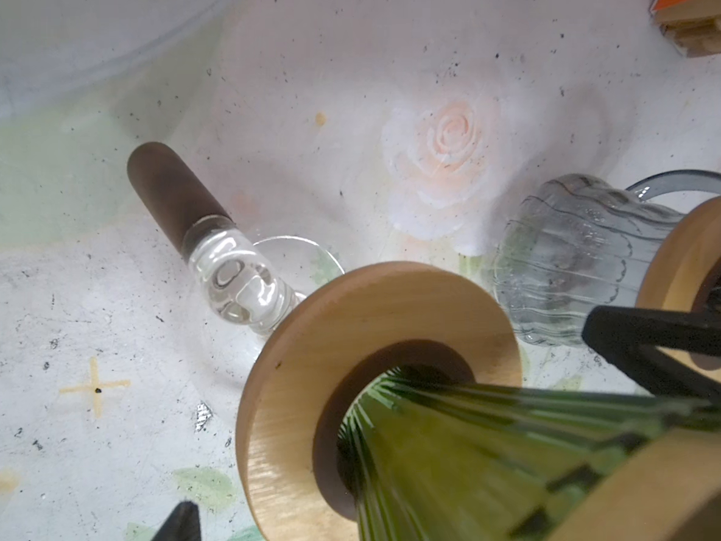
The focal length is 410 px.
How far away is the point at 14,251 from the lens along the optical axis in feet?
0.551

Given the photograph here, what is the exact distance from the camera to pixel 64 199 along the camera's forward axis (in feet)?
0.573

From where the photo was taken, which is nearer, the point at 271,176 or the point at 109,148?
the point at 109,148

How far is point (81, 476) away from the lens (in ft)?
0.652

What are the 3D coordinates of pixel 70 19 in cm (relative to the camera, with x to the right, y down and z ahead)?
(-12.5, -10.1, 16.5)

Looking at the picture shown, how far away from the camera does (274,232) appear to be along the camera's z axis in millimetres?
225

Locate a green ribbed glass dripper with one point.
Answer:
(458, 484)

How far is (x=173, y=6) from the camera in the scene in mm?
183

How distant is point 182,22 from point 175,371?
163 mm

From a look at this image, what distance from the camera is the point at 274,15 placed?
0.205 m

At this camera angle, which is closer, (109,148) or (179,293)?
(109,148)

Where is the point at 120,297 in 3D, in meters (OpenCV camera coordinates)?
(-0.122, 0.013, 0.193)

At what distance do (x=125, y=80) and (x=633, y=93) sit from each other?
33.5 centimetres

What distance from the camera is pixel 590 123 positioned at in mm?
317

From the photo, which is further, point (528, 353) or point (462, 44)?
point (528, 353)

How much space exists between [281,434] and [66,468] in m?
0.169

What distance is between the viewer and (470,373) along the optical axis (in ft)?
0.459

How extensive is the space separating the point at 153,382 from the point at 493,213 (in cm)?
23.6
